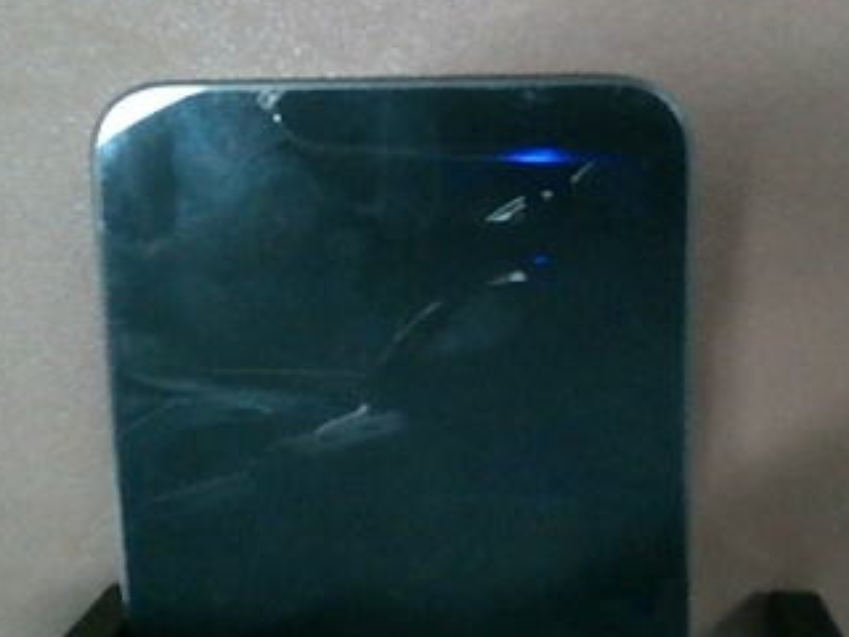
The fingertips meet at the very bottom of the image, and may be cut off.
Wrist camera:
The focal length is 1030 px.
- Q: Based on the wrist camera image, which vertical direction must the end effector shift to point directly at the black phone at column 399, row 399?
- up
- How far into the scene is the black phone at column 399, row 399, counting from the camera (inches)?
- 5.0 inches
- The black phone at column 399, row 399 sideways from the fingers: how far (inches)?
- left by 0.3 inches
